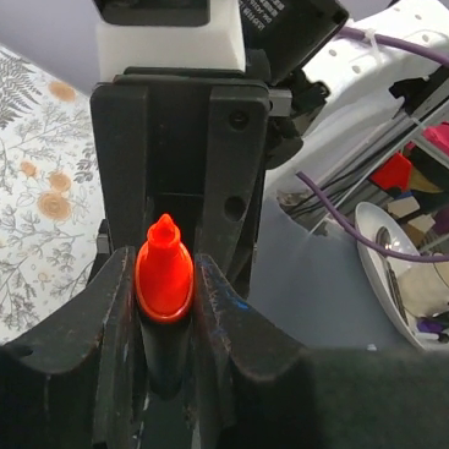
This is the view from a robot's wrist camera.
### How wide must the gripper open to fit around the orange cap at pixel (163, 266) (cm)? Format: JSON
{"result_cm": 1.5}

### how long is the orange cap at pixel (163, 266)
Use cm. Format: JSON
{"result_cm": 2.8}

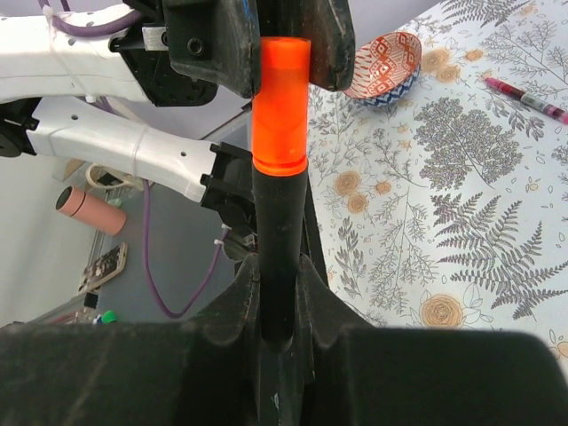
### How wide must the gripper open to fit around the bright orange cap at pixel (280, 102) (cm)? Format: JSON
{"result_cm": 1.4}

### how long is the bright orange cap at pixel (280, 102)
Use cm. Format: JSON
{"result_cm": 3.3}

